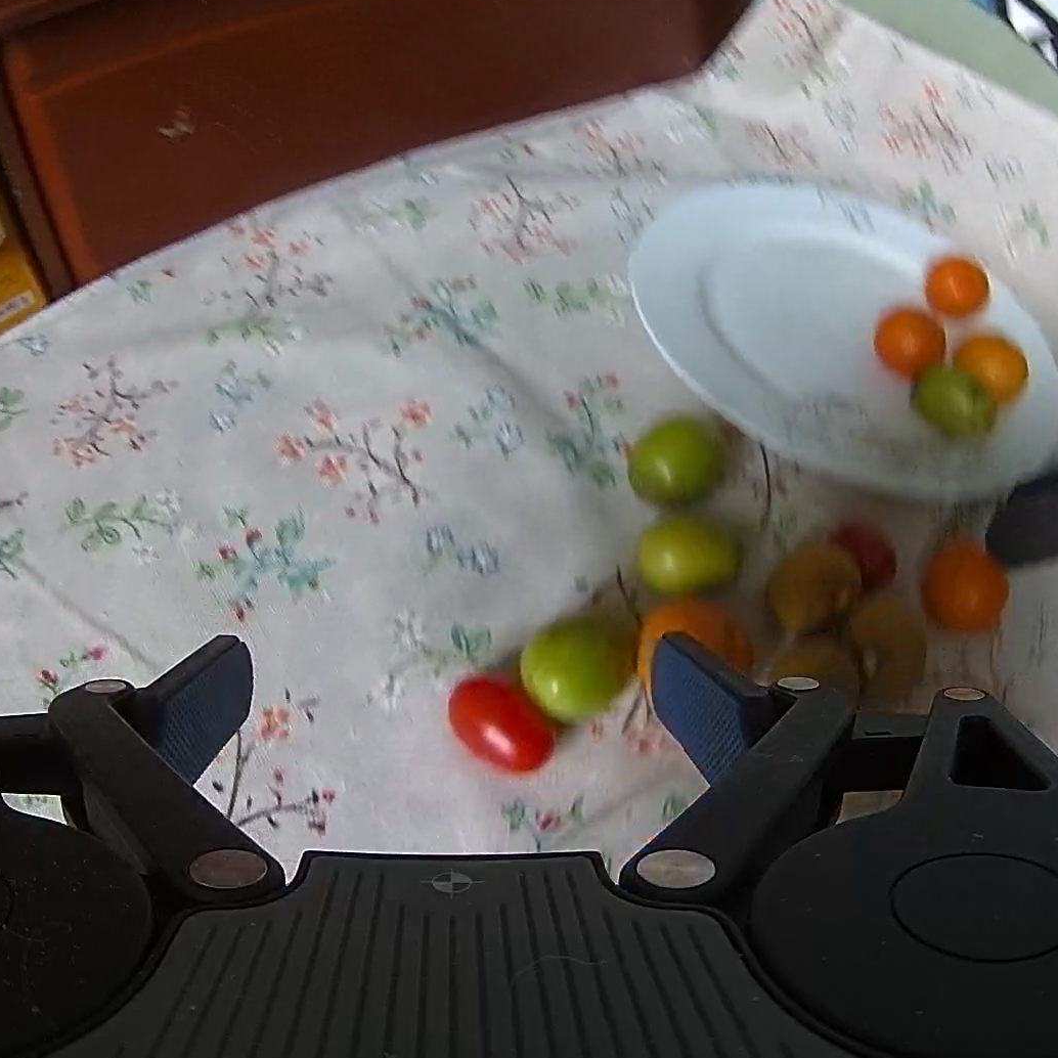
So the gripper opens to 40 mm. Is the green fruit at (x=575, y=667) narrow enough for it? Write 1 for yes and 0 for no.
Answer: 1
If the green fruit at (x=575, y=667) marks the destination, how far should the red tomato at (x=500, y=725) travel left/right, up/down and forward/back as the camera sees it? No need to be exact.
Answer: right by 18 mm / up by 15 mm / back by 0 mm
